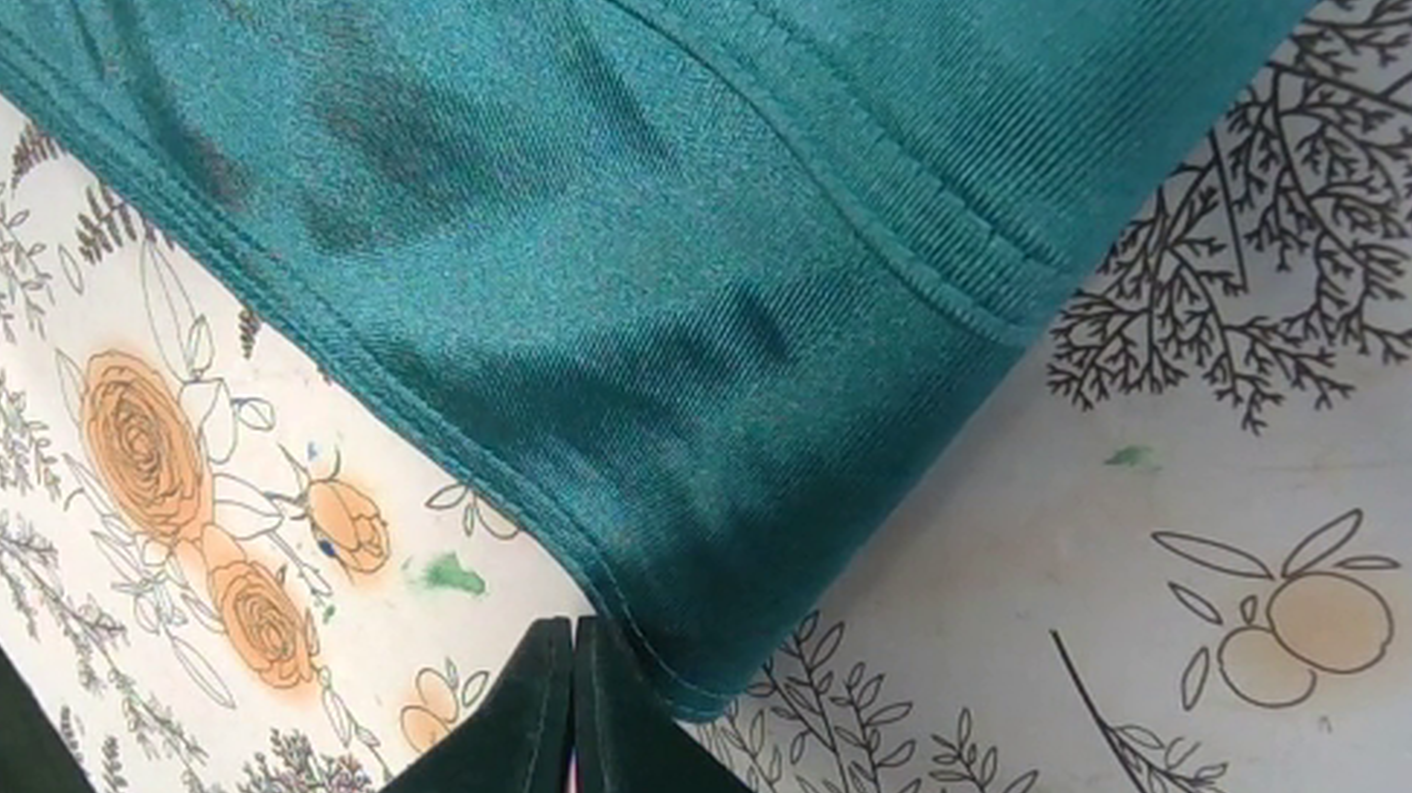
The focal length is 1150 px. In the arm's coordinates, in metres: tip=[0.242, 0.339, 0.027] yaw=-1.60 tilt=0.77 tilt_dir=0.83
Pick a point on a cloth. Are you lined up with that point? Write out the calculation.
Cloth: at (663, 137)
Where the gripper would land if it went straight down: (621, 612)
Offset right in the image ≈ 0.007 m
Offset up in the image ≈ 0.063 m
Image right, in the arm's axes = (cos(yaw), sin(yaw)) = (cos(-1.60), sin(-1.60)) = (-0.029, -1.000)
Image up, in the arm's axes = (-sin(yaw), cos(yaw)) = (1.000, -0.029)
Move = offset right × image right + offset up × image up = 0.007 × (-0.029, -1.000) + 0.063 × (1.000, -0.029) = (0.063, -0.009) m
Goal = tip + move = (0.242, 0.339) + (0.063, -0.009) = (0.305, 0.330) m
Length of the move = √(0.063² + (-0.009)²) = 0.064 m
Lined up (within 0.02 m)? 0.064 ≥ 0.02, so no
